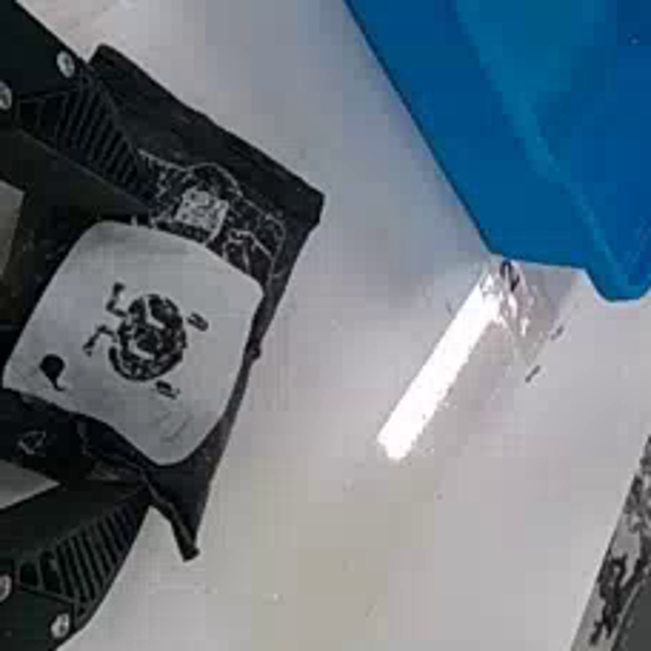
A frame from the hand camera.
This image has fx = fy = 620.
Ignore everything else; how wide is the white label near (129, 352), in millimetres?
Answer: 57 mm
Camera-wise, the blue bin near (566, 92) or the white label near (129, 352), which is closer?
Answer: the white label
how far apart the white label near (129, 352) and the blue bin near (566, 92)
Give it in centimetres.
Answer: 33.3 cm
